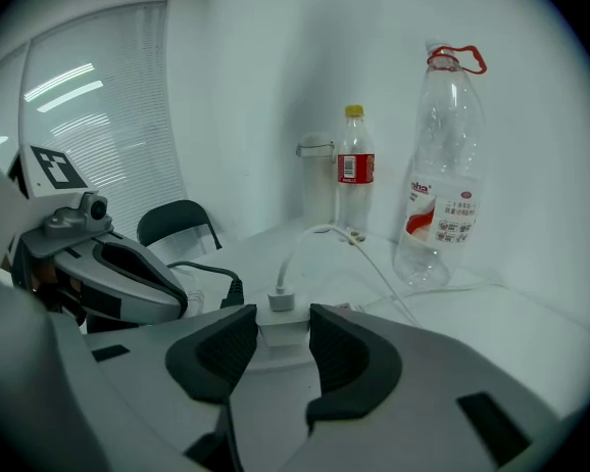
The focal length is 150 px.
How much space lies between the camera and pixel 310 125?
31.3 cm

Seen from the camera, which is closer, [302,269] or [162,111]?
[302,269]

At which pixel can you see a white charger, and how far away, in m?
(282, 322), 0.096 m

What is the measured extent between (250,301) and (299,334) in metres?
0.117

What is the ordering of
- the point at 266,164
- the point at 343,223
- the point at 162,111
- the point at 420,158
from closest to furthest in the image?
the point at 420,158, the point at 343,223, the point at 266,164, the point at 162,111

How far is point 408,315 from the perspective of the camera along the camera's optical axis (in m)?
0.158

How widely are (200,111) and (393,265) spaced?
3.971ft

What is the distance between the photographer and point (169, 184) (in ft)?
2.539

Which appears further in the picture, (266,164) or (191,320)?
(266,164)

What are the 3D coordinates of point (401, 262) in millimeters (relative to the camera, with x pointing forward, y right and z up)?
(212, 164, -41)

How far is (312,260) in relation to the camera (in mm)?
269

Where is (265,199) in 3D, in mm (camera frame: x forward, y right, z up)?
(587, -114, 142)

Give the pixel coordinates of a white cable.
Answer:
(293, 248)

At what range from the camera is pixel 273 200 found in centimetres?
55.6

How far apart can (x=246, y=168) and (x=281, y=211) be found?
0.269 meters

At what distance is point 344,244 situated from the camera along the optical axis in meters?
0.300

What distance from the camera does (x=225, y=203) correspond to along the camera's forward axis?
1.013m

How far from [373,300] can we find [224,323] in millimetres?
186

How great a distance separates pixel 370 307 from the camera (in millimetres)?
179
